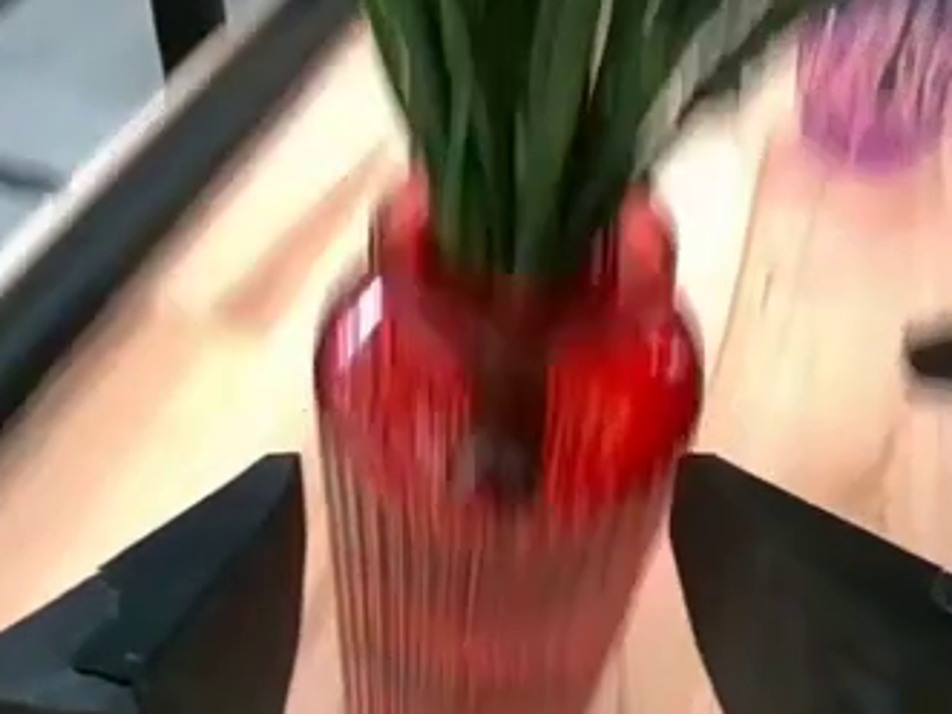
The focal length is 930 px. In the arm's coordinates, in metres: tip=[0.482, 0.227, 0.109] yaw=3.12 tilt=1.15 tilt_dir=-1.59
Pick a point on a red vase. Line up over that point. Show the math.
Red vase: pixel (501, 490)
Going straight down, the gripper lands at: (489, 502)
Error right in the picture ≈ 0.002 m
Error up in the picture ≈ -0.001 m
Picture right, in the arm's axes = (cos(yaw), sin(yaw)) = (cos(3.12), sin(3.12)) = (-1.000, 0.022)
Picture up, in the arm's axes = (-sin(yaw), cos(yaw)) = (-0.022, -1.000)
Move = error right × picture right + error up × picture up = 0.002 × (-1.000, 0.022) + (-0.001) × (-0.022, -1.000) = (-0.002, 0.001) m
Target = tip + move = (0.482, 0.227) + (-0.002, 0.001) = (0.480, 0.228) m
Length of the move = √((-0.002)² + 0.001²) = 0.002 m
Lined up to begin with (within 0.02 m)? 0.002 < 0.02, so yes
